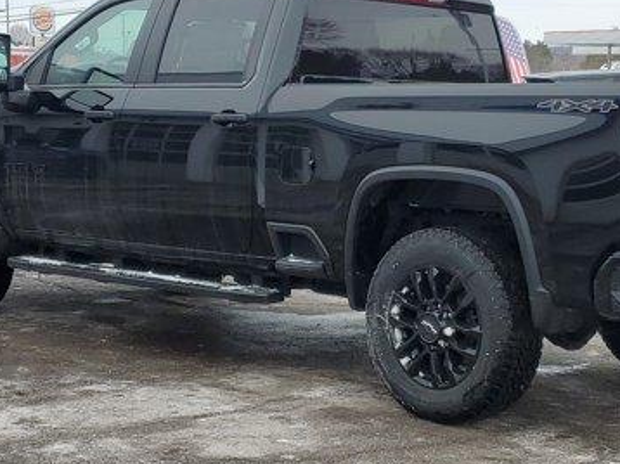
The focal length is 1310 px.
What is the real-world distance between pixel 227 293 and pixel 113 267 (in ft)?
3.36

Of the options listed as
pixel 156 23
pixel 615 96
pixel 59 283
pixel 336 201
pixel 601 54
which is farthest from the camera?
pixel 601 54

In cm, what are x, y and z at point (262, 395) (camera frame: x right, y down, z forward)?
(-21, 74, 596)

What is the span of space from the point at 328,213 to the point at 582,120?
1392mm

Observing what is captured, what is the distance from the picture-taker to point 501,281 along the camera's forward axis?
516 centimetres

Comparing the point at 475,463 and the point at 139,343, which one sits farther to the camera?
the point at 139,343

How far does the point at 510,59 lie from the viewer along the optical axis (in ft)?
23.8

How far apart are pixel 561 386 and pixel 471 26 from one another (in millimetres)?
2072

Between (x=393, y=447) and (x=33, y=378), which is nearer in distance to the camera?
(x=393, y=447)

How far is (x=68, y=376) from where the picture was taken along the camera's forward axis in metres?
6.36

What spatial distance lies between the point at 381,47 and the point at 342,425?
6.79 feet

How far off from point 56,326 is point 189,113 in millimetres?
1994

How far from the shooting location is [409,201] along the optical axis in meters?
5.60

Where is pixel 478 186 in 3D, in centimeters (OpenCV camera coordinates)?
(67, -18, 516)

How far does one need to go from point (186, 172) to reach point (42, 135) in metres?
1.19

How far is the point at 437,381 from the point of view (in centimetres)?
538

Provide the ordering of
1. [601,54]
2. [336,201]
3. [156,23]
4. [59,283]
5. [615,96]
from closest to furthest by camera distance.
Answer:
[615,96] < [336,201] < [156,23] < [59,283] < [601,54]

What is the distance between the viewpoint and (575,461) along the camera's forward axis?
16.0 feet

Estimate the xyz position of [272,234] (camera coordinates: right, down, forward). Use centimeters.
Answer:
(-17, 1, 604)

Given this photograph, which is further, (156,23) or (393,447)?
(156,23)

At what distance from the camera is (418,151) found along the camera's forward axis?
17.6ft

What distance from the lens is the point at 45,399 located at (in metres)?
5.87

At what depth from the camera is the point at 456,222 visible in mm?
5551
